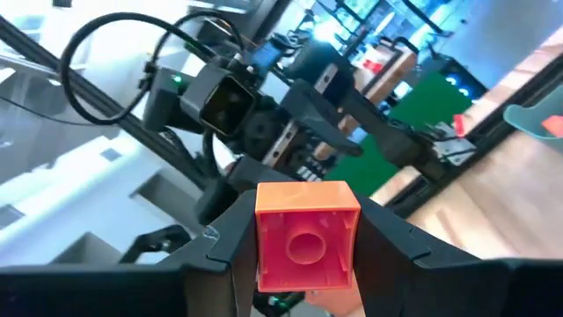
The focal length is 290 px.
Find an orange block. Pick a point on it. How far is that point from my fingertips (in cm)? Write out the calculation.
Where the fingertips would meet: pixel (307, 205), depth ≈ 10.9 cm
Orange block: pixel (307, 244), depth ≈ 8.9 cm
Ahead = object depth − fingertip depth = 8.9 − 10.9 = -2.0 cm
Right of the fingertips ≈ -0.2 cm
Down from the fingertips ≈ 0.9 cm
Total distance = √(ahead² + right² + down²) = √((-2.0)² + (-0.2)² + 0.9²) = 2.2 cm
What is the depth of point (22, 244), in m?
3.17
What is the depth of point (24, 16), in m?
1.79
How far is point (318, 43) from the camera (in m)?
0.26
